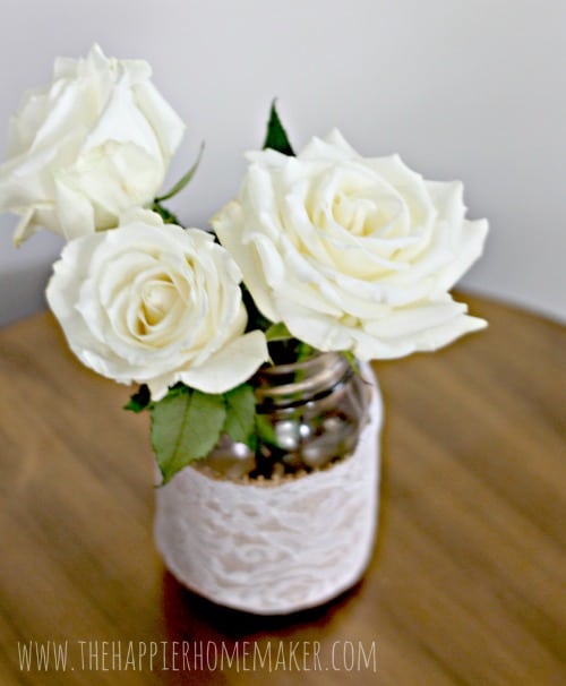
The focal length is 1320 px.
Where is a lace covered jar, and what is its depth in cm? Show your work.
Pixel: (282, 494)
Edge pixels: (212, 598), (368, 367)
Apparent size = √((368 - 212)² + (598 - 367)²) = 279 px
Actual size ≈ 10.5 cm
Depth = focal length × actual size / apparent size = 1320 × 10.5 / 279 = 49.7 cm
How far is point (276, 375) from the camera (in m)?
0.46
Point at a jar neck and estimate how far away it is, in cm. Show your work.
Pixel: (300, 379)
Edge pixels: (256, 393), (349, 365)
Apparent size = √((349 - 256)² + (393 - 365)²) = 97 px
Actual size ≈ 3.5 cm
Depth = focal length × actual size / apparent size = 1320 × 3.5 / 97 = 47.6 cm
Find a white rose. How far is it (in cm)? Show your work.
Pixel: (352, 249)
Edge pixels: (232, 202), (483, 322)
Apparent size = √((483 - 232)² + (322 - 202)²) = 278 px
Actual size ≈ 8.7 cm
Depth = focal length × actual size / apparent size = 1320 × 8.7 / 278 = 41.3 cm
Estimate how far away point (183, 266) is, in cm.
40.3
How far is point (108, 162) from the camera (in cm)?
42.1
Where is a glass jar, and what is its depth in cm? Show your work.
Pixel: (298, 420)
Edge pixels: (216, 474), (359, 375)
Apparent size = √((359 - 216)² + (474 - 375)²) = 174 px
Actual size ≈ 6.4 cm
Depth = focal length × actual size / apparent size = 1320 × 6.4 / 174 = 48.6 cm
